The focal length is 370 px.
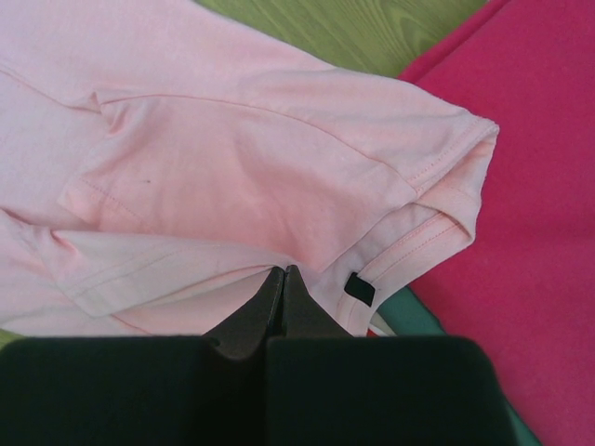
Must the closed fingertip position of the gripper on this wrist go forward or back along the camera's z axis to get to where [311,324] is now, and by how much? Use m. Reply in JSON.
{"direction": "back", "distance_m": 0.062}

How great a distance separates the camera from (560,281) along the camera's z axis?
20.6 centimetres

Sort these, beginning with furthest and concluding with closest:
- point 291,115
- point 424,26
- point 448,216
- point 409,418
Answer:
1. point 424,26
2. point 291,115
3. point 448,216
4. point 409,418

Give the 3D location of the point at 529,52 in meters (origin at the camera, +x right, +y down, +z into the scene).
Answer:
(0.131, -0.098, 0.206)

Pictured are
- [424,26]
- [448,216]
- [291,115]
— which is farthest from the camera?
[424,26]

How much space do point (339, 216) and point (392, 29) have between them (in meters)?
0.154

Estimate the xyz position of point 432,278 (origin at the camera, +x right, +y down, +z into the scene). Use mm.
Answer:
(73, 30, 202)

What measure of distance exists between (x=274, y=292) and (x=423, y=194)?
0.379ft

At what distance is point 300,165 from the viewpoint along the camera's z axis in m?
0.216

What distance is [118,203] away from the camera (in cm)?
24.4

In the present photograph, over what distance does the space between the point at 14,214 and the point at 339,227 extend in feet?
0.701

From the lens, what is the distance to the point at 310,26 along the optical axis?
0.839 feet

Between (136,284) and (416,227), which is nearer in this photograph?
(416,227)

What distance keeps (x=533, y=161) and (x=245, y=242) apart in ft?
0.617

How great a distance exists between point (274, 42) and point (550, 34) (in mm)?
164

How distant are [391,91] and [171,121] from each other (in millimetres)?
142

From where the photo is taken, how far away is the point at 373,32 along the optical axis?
0.262 m

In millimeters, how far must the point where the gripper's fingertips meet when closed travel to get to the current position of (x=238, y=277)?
96

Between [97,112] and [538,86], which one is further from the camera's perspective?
[97,112]

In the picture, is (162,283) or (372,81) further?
(162,283)

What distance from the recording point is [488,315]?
0.201 meters

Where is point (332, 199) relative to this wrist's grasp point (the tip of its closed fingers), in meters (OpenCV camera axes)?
(0.024, -0.034, 0.059)

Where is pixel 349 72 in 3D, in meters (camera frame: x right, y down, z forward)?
(0.029, -0.092, 0.219)

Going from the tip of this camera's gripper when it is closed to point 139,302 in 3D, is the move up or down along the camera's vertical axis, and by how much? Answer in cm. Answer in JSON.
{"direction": "down", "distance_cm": 3.1}

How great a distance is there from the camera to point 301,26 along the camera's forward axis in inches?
10.03

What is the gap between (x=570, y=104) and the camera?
0.209m

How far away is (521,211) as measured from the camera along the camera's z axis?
20.4 cm
